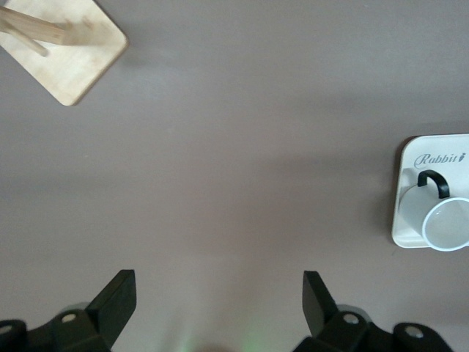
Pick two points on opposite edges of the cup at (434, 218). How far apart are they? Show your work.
Real span: about 7.8 cm
Endpoints: (420, 235), (454, 196)
Apparent span = sqrt((454 - 420)^2 + (235 - 196)^2) = 52 px
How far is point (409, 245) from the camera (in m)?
0.553
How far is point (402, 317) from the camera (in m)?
0.618
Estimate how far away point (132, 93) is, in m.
0.483
